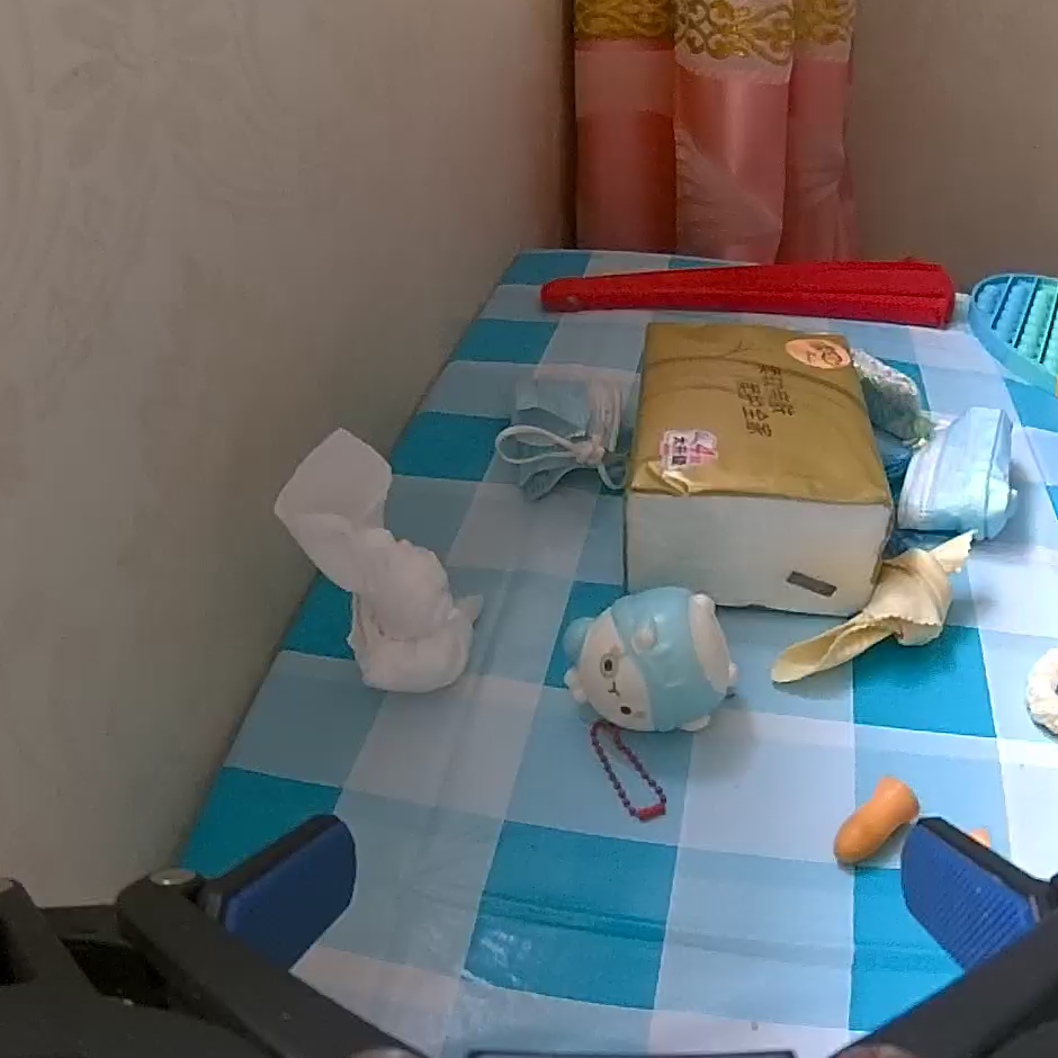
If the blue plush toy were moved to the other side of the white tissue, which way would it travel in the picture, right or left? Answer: left
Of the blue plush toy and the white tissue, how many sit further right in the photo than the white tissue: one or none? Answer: one
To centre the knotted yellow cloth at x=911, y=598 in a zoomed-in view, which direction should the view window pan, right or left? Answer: right
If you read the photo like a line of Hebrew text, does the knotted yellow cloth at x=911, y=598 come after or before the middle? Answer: before
